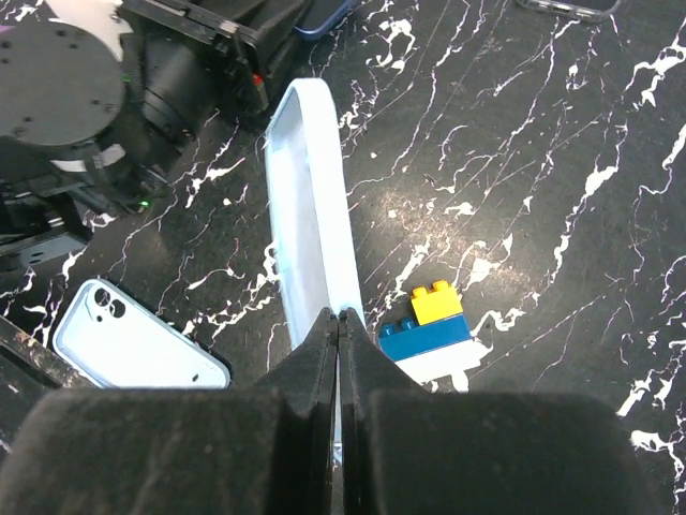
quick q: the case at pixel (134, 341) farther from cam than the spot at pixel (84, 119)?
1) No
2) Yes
2) Yes
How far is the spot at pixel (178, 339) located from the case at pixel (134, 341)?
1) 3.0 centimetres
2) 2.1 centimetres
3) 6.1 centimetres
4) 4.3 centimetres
4) 4.3 centimetres
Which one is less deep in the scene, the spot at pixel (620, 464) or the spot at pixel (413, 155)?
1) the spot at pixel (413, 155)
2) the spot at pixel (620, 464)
2) the spot at pixel (620, 464)
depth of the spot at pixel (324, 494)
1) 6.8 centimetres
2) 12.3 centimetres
1) 6.8 centimetres
